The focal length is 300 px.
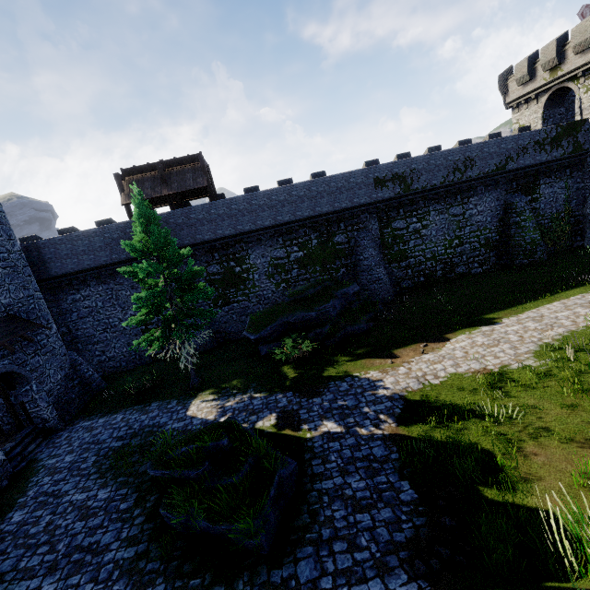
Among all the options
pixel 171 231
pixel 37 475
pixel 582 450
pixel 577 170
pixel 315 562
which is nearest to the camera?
pixel 315 562

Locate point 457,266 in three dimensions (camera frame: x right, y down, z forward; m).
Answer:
(13.95, -2.41, 25.30)

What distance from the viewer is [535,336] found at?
1350 cm

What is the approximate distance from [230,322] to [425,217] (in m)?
18.0

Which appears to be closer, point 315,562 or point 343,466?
point 315,562

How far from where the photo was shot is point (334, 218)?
74.4 ft

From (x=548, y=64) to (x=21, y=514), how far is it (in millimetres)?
43243

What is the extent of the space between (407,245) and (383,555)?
21.8m

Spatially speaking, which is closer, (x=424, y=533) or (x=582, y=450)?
(x=424, y=533)

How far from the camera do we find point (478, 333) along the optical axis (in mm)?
14953

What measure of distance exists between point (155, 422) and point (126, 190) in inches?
641

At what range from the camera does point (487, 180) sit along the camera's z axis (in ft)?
77.5

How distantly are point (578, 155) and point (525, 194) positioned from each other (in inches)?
198

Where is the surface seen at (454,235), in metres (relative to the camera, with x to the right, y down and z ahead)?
(13.38, -4.97, 24.67)

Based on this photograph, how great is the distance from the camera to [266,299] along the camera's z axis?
23.6 m

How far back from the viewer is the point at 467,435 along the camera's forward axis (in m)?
8.87

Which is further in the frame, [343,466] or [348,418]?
[348,418]

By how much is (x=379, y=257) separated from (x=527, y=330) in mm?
11174

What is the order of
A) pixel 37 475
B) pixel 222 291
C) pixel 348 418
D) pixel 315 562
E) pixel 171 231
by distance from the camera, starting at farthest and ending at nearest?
pixel 222 291 > pixel 171 231 > pixel 37 475 > pixel 348 418 > pixel 315 562

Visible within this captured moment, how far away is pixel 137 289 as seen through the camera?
22125mm

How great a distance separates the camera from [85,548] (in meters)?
8.37

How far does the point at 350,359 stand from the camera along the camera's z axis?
15672 mm

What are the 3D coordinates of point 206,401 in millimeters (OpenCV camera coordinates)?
(-4346, 5256, 14562)
